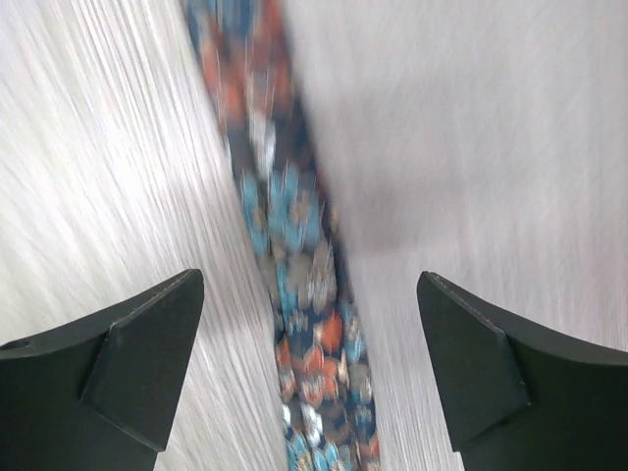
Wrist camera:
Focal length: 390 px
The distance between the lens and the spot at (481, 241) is 230 mm.
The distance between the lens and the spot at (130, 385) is 93 mm.
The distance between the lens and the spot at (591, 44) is 213 mm.
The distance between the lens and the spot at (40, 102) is 185 mm.
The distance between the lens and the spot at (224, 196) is 206 mm.
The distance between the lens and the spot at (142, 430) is 99 mm.
